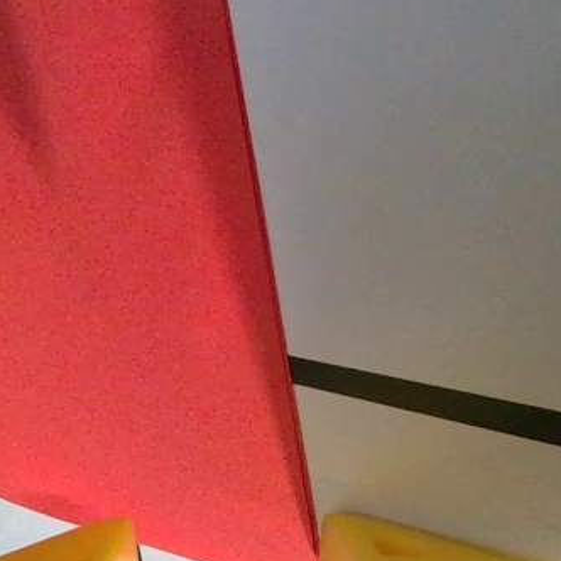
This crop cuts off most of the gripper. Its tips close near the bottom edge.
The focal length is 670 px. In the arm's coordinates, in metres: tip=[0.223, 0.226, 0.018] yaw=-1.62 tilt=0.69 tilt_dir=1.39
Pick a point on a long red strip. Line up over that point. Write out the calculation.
Long red strip: pixel (27, 48)
Going straight down, the gripper lands at: (263, 518)
Offset right in the picture ≈ -0.039 m
Offset up in the picture ≈ 0.066 m
Picture right, in the arm's axes = (cos(yaw), sin(yaw)) = (cos(-1.62), sin(-1.62)) = (-0.049, -0.999)
Picture up, in the arm's axes = (-sin(yaw), cos(yaw)) = (0.999, -0.049)
Move = offset right · picture right + offset up · picture up = -0.039 · (-0.049, -0.999) + 0.066 · (0.999, -0.049) = (0.068, 0.036) m
Target = tip + move = (0.223, 0.226) + (0.068, 0.036) = (0.291, 0.262) m
Distance to move = √(0.068² + 0.036²) = 0.077 m
Lined up already (within 0.02 m)? 0.077 ≥ 0.02, so no
